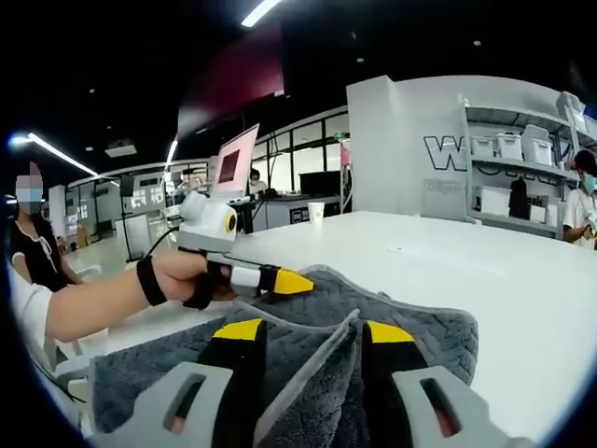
Check if pixel (391, 246) is closer to camera than pixel (354, 222). -> yes
What is the distance between the camera and pixel (307, 259), in centimetres? Number only. -> 41.1
For the laptop screen @ (235, 163) and the towel @ (410, 327), which is farther from the camera? -> laptop screen
What is the depth value of pixel (140, 209), in centimetres? Number only. -> 422.7
How far is pixel (250, 301) from where the picture was taken, in centimetres? Number only. -> 23.5
How far is pixel (352, 201) from me, looking through this camera, in centimetres? Number only. -> 280.8
